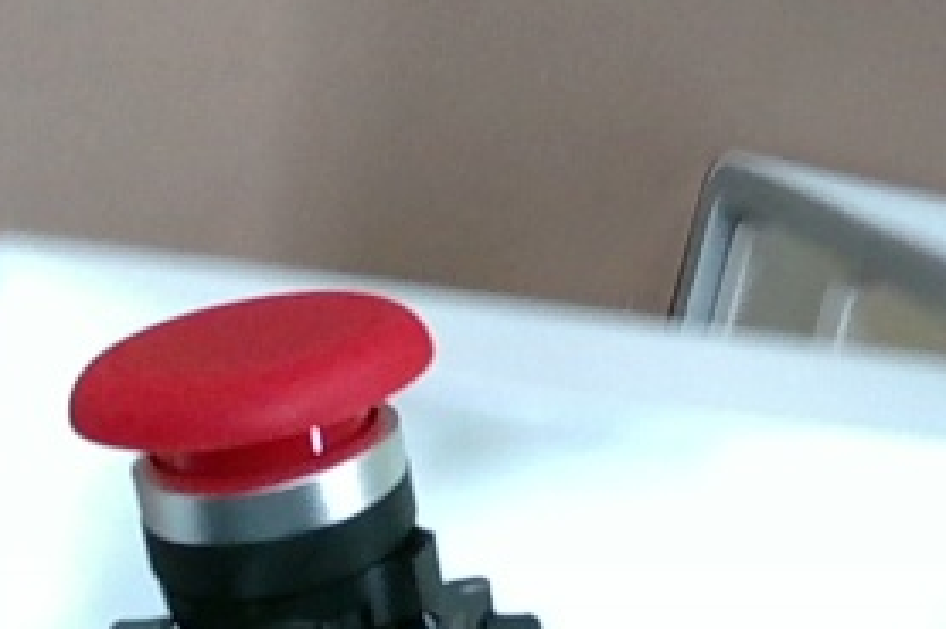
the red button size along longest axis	1.5 inches
